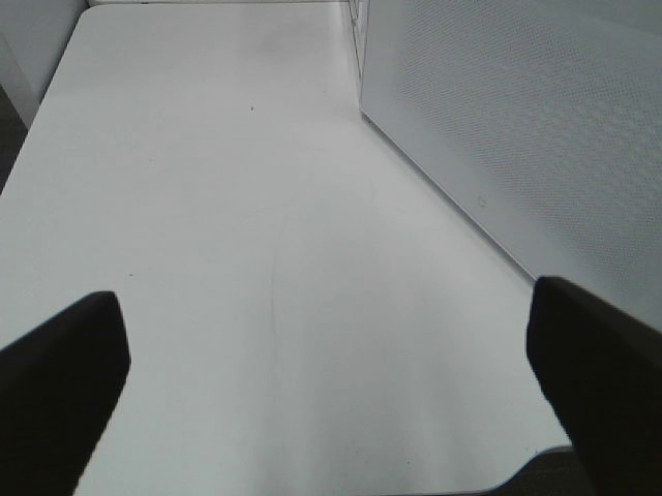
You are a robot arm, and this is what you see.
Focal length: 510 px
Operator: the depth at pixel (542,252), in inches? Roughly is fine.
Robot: about 15 inches
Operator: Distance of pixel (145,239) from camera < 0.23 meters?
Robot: no
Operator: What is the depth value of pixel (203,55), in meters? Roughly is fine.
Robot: about 0.61 meters
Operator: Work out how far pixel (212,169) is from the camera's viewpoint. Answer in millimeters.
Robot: about 490 millimeters
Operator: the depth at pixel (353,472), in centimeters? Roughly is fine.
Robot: about 32 centimeters
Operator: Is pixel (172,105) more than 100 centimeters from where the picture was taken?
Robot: no
